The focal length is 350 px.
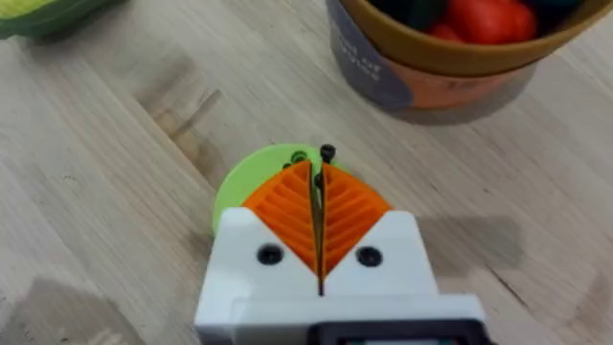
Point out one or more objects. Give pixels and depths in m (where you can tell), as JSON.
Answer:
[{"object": "small black screw", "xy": [327, 152], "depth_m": 0.220}, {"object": "lime-green ring", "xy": [235, 187]}, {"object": "bucket", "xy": [432, 57], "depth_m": 0.145}]

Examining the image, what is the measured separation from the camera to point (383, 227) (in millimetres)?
153

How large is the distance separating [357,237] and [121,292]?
153 millimetres

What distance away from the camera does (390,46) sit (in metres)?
0.151

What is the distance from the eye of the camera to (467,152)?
226 millimetres

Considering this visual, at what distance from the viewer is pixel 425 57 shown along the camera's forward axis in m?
0.147

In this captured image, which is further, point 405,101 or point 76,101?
point 76,101

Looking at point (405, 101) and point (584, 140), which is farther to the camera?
point (584, 140)

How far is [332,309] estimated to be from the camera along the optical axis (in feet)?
0.358

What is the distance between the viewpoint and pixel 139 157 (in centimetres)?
22.8

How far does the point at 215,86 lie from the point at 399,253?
0.167 m

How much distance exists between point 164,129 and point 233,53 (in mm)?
70

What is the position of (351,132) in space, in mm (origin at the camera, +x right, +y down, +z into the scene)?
(27, -23, 230)

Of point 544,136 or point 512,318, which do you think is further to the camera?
point 544,136

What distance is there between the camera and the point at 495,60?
0.141 m

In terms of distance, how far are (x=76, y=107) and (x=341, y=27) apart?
0.187 meters

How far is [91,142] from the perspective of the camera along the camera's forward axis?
23.1 cm

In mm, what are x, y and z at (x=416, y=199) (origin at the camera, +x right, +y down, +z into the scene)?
(66, 20, 220)
